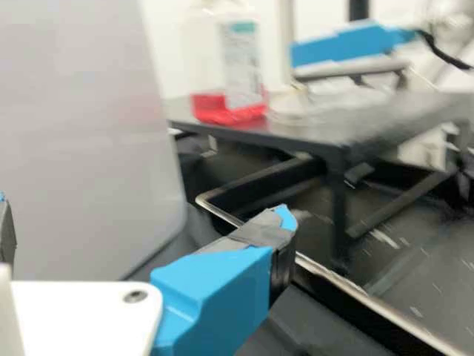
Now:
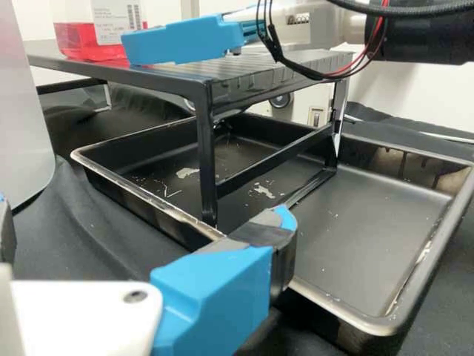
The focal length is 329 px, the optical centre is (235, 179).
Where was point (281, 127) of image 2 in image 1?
[391, 167]
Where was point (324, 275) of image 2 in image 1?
[471, 335]
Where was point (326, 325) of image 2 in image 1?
out of view
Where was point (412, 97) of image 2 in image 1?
out of view
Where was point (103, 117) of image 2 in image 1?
[211, 162]
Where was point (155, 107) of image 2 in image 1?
[256, 150]
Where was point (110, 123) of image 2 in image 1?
[217, 167]
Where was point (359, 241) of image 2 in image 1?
out of view
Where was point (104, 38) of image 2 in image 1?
[232, 103]
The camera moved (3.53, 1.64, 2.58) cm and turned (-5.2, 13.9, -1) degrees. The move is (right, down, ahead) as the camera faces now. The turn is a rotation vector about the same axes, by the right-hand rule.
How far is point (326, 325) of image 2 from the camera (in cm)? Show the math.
In image 1: out of view, so can't triangulate
Depth ≈ 19.7 cm
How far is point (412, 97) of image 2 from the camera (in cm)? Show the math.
In image 1: out of view, so can't triangulate
Depth ≈ 65.0 cm
